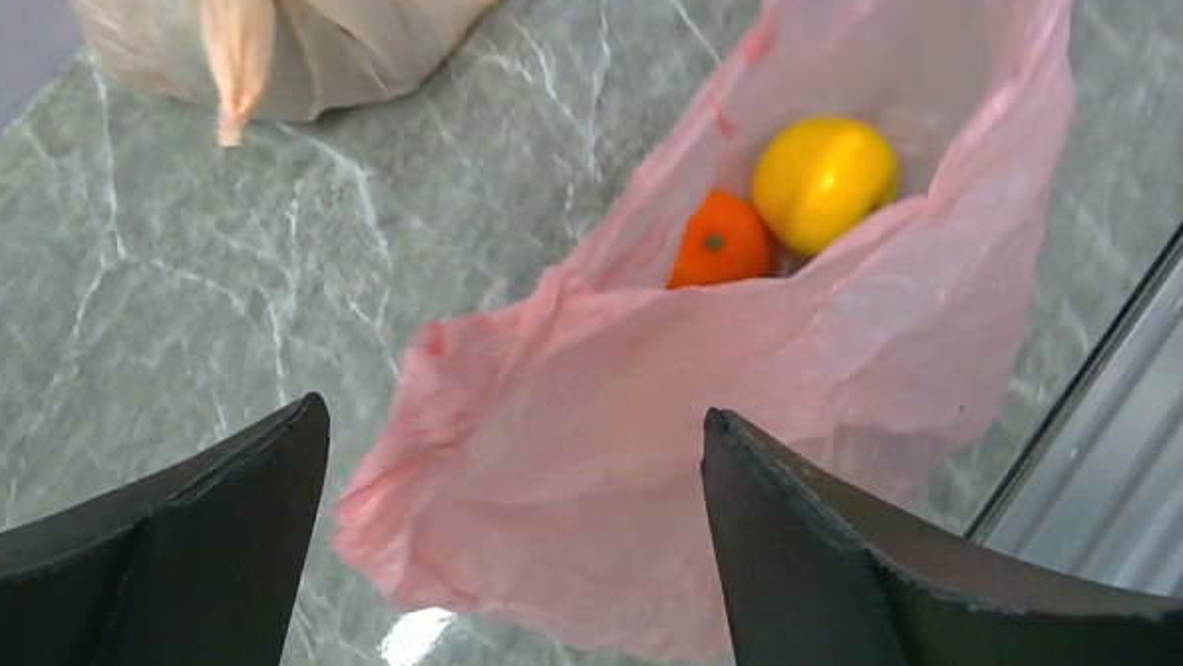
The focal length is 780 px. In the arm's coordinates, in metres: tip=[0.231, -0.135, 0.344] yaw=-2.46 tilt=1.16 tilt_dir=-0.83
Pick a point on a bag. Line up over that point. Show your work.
Bag: pixel (527, 494)
Where the gripper would land: (564, 467)
Offset right in the image ≈ -0.010 m
Offset up in the image ≈ -0.009 m
Image right, in the arm's axes = (cos(yaw), sin(yaw)) = (cos(-2.46), sin(-2.46)) = (-0.777, -0.630)
Image up, in the arm's axes = (-sin(yaw), cos(yaw)) = (0.630, -0.777)
Move = offset right × image right + offset up × image up = -0.010 × (-0.777, -0.630) + (-0.009) × (0.630, -0.777) = (0.002, 0.013) m
Goal = tip + move = (0.231, -0.135) + (0.002, 0.013) = (0.233, -0.122) m
Length of the move = √(0.002² + 0.013²) = 0.013 m
Lined up before moving (within 0.02 m)? 0.013 < 0.02, so yes
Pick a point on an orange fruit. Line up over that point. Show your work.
Orange fruit: pixel (726, 247)
Where the gripper would land: (564, 467)
Offset right in the image ≈ 0.070 m
Offset up in the image ≈ 0.139 m
Image right, in the arm's axes = (cos(yaw), sin(yaw)) = (cos(-2.46), sin(-2.46)) = (-0.777, -0.630)
Image up, in the arm's axes = (-sin(yaw), cos(yaw)) = (0.630, -0.777)
Move = offset right × image right + offset up × image up = 0.070 × (-0.777, -0.630) + 0.139 × (0.630, -0.777) = (0.033, -0.152) m
Goal = tip + move = (0.231, -0.135) + (0.033, -0.152) = (0.264, -0.287) m
Length of the move = √(0.033² + (-0.152)²) = 0.156 m
Lined up before moving (within 0.02 m)? 0.156 ≥ 0.02, so no
